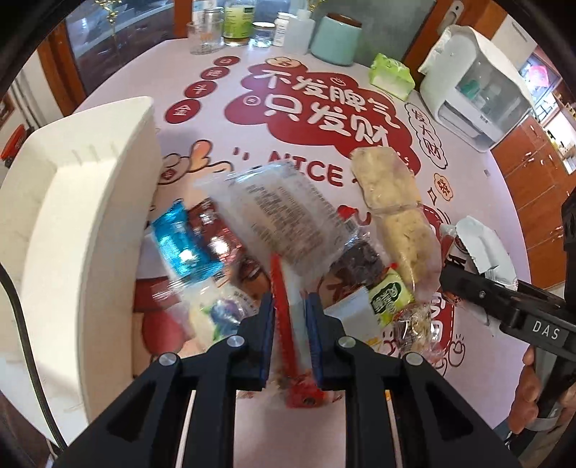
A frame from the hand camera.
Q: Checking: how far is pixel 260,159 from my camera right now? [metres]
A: Roughly 0.247 m.
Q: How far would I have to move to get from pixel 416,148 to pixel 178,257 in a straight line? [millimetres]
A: Roughly 408 mm.
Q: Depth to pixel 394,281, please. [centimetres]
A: Roughly 20.2 cm.
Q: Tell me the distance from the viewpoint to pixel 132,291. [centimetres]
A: Roughly 16.5 cm.
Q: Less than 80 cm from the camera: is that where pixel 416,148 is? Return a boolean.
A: True
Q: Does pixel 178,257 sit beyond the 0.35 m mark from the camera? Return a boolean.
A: False
